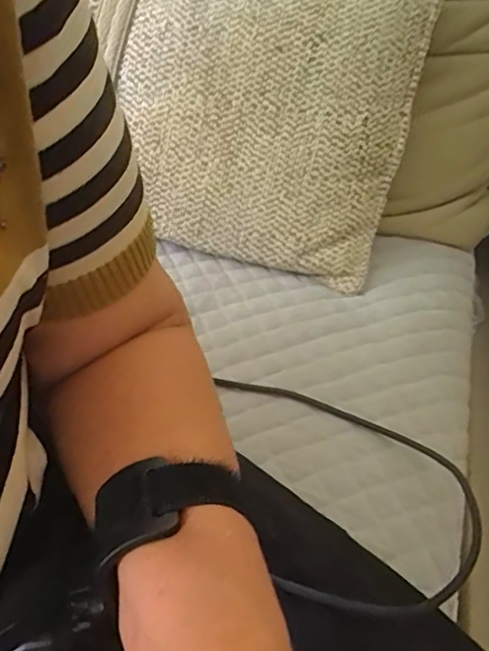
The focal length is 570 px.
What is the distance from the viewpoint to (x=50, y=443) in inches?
9.98

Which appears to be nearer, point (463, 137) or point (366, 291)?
point (366, 291)

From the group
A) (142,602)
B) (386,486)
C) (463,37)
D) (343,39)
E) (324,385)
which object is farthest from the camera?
(463,37)

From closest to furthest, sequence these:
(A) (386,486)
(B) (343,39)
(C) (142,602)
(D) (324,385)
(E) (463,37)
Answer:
(C) (142,602)
(A) (386,486)
(D) (324,385)
(B) (343,39)
(E) (463,37)

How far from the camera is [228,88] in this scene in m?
0.530

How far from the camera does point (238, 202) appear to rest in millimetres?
545

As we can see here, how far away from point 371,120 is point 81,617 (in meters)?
0.486

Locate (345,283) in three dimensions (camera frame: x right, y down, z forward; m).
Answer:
(0.096, -0.040, 0.551)

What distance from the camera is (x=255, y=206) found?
543 millimetres

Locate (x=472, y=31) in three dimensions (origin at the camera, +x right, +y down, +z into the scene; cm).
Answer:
(22.7, -29.5, 58.7)

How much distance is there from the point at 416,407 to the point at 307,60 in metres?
0.324

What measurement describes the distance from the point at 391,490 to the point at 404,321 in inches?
6.82

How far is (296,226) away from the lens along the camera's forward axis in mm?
545

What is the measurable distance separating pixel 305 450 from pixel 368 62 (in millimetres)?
352

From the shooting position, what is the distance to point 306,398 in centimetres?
44.2

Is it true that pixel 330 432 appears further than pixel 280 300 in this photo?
No

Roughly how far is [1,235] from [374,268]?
0.452m

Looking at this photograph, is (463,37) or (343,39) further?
(463,37)

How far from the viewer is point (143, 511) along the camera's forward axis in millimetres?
182

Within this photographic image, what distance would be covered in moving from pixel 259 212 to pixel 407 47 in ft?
0.651

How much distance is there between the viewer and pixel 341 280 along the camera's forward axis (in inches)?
21.72

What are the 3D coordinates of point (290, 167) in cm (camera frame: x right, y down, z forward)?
(4.3, -14.8, 53.6)

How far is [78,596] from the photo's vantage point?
0.191 m
